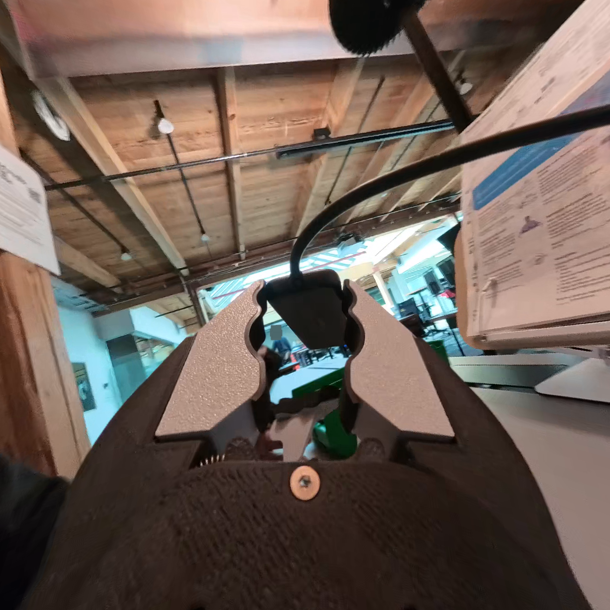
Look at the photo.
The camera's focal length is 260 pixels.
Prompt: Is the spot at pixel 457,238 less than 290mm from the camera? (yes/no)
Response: No.

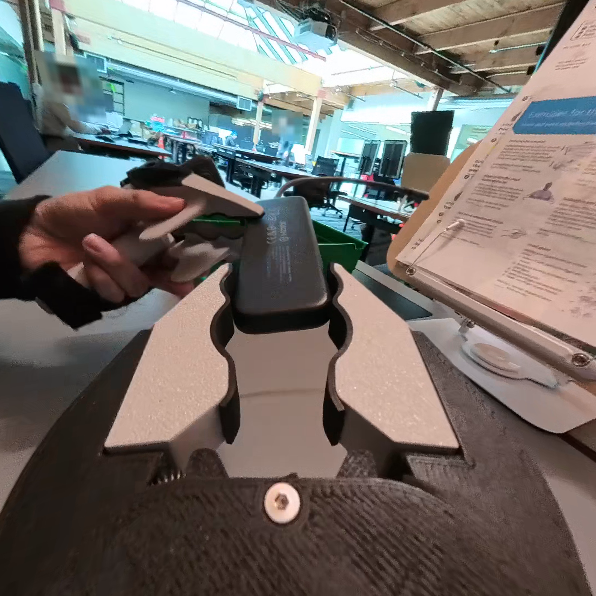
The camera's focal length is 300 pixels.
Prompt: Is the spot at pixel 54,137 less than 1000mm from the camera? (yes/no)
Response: No.

